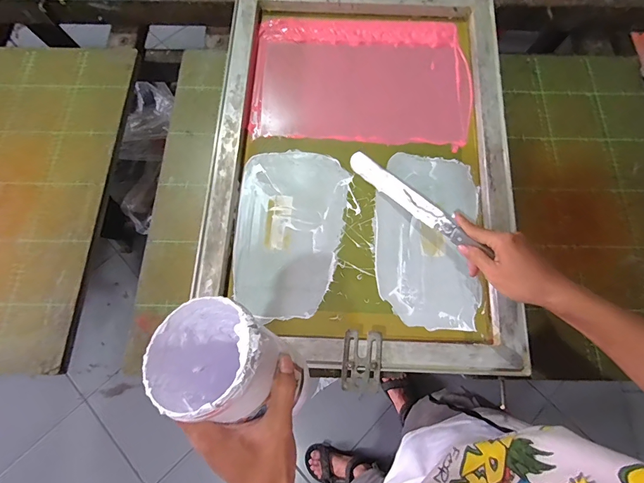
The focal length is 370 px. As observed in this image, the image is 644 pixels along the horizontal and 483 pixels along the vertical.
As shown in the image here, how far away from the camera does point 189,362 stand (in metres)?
0.366

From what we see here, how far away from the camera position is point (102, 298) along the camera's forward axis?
1.498 metres

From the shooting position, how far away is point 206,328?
14.45 inches

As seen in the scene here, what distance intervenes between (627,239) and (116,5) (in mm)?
1021

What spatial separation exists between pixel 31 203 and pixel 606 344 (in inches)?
33.18

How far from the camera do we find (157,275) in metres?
0.587

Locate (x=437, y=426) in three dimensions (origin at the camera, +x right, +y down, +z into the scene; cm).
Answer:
(18.0, 28.7, 56.6)

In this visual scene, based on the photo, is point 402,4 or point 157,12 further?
point 157,12

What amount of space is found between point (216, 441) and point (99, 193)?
499mm

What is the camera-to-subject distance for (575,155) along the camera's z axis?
63.0 cm

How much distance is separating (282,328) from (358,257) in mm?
156

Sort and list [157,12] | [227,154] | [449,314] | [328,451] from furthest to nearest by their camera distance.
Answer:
[328,451]
[157,12]
[227,154]
[449,314]

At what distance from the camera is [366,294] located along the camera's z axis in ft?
1.832

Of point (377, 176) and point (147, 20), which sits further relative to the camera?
point (147, 20)

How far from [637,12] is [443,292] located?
71.2 cm

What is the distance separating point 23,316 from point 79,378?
103.3cm

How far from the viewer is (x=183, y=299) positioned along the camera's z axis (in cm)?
57.6

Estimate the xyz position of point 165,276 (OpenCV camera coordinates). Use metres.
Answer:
(-0.239, 0.054, 0.584)

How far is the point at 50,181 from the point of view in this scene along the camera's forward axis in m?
0.648

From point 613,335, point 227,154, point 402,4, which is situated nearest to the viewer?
point 613,335

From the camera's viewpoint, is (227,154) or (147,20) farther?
(147,20)

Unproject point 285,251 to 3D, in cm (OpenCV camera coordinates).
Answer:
(-5.6, 1.6, 58.2)

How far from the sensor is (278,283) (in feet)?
1.869
